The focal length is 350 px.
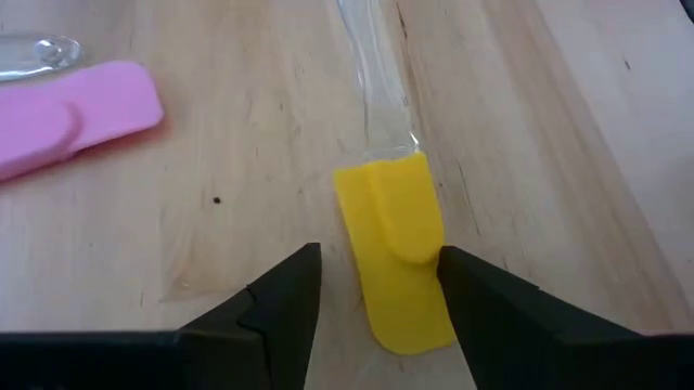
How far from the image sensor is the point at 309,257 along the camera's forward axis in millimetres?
95

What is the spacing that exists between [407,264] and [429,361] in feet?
0.089

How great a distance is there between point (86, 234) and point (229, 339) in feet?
0.248

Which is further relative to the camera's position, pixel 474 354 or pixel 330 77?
pixel 330 77

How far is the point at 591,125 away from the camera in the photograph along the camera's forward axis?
123 millimetres

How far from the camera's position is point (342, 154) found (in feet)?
0.366

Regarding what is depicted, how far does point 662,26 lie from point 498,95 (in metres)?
0.082

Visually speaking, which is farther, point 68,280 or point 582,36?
point 582,36

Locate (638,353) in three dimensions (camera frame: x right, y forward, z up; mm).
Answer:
(35, 42, -19)

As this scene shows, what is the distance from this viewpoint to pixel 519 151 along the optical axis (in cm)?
11.8

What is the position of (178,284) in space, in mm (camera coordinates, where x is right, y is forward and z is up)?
(-46, 94, -23)

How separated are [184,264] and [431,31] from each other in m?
0.113

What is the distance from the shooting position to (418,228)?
0.103 meters

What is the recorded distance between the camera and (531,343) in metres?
0.062

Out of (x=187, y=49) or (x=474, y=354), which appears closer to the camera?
(x=474, y=354)

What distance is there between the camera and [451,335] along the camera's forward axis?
0.328 feet

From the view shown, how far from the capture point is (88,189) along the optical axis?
0.332ft

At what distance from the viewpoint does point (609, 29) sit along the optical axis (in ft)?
0.447

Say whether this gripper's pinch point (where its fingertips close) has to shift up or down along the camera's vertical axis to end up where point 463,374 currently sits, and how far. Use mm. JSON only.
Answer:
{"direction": "down", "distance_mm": 30}

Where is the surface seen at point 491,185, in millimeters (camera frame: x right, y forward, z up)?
(46, 113, 4)

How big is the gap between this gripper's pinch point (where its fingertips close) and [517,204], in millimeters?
47

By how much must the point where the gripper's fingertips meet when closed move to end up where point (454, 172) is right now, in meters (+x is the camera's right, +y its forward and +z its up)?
(0.024, 0.004, 0.027)

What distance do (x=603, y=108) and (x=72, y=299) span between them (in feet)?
0.586

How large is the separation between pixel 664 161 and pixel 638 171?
12 mm

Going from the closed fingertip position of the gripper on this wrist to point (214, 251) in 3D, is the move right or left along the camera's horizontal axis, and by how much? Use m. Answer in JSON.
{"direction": "left", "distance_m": 0.049}
